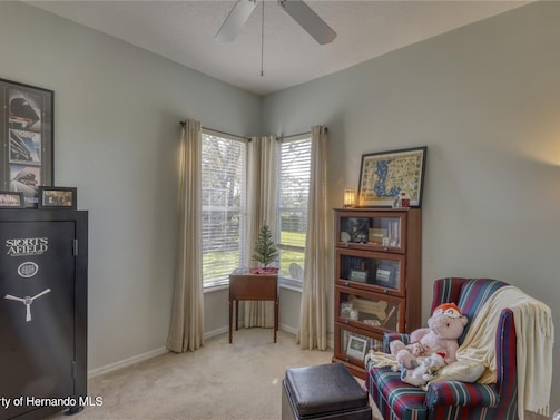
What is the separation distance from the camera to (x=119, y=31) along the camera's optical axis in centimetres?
270

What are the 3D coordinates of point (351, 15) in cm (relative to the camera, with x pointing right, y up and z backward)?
(55, 149, -237)

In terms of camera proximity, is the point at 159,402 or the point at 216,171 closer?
the point at 159,402

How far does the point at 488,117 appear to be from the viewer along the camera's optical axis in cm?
238

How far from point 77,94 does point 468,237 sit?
3.41 metres

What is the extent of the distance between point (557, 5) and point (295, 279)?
3.27 metres

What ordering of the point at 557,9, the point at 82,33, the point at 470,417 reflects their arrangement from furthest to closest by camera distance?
the point at 82,33 → the point at 557,9 → the point at 470,417

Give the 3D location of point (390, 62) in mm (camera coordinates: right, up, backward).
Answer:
(1053, 1403, -2945)

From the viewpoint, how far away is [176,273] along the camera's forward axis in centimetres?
322

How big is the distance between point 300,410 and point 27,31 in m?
3.19

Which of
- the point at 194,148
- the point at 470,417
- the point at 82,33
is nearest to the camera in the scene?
the point at 470,417

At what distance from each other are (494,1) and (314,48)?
1.40 meters

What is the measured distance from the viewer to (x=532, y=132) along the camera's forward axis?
2.19 meters

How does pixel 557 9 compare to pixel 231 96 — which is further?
pixel 231 96

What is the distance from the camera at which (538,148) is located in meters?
2.17

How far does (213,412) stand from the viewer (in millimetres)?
2231

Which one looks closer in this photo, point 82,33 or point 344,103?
point 82,33

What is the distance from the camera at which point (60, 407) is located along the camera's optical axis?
7.25ft

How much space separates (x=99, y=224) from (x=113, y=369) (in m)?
1.30

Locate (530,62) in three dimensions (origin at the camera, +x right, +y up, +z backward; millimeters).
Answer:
(1793, 1052, -2195)

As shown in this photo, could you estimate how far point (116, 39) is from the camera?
280cm

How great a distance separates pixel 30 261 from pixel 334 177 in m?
2.69

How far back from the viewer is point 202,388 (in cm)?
253
